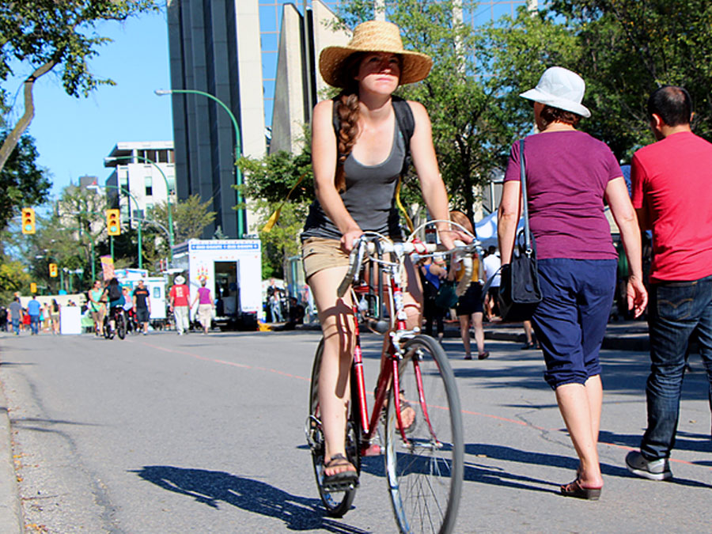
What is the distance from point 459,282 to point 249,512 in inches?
68.5

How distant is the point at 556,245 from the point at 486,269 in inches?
415

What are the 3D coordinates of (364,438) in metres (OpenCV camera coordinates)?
(0.03, 0.70, 3.92)

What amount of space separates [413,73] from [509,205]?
757mm

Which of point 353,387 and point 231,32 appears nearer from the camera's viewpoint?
point 353,387

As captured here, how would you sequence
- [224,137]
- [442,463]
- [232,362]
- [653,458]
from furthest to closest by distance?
1. [224,137]
2. [232,362]
3. [653,458]
4. [442,463]

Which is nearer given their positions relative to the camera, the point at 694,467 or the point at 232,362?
the point at 694,467

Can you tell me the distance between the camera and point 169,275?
5038cm

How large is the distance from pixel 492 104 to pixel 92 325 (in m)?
28.1

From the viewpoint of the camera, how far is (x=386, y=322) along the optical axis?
3.70m

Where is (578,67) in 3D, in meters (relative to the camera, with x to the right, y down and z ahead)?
(6.04, -5.41, 26.22)

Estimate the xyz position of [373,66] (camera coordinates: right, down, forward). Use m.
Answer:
(0.07, -0.82, 3.98)

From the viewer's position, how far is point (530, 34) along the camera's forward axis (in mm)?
29734

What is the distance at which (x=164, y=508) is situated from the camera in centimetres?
475

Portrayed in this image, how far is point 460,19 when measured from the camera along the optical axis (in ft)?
105

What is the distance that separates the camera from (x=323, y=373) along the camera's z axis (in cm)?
399

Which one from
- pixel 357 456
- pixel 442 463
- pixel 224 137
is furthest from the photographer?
pixel 224 137

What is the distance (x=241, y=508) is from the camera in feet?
15.4

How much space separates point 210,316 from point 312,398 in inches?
1134

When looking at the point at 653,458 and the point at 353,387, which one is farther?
the point at 653,458

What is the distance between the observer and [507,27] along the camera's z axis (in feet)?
107

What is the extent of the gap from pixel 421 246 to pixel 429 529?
1006 millimetres

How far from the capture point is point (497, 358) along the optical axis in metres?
13.6
